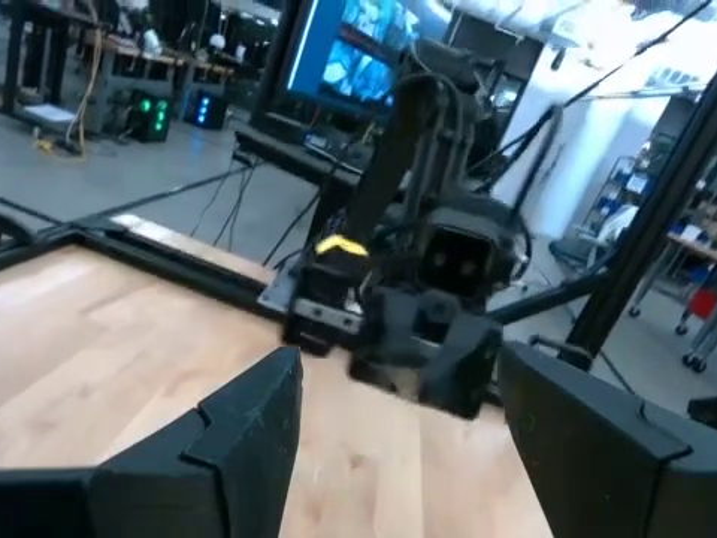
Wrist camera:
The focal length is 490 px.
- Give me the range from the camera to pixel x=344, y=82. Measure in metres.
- 1.340 m
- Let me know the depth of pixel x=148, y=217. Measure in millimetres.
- 3159 mm
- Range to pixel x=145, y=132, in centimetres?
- 493.7 cm
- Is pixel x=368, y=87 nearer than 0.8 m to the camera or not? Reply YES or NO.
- NO
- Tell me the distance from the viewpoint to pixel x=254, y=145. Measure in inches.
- 52.0 in
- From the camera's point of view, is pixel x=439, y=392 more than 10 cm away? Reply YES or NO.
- YES
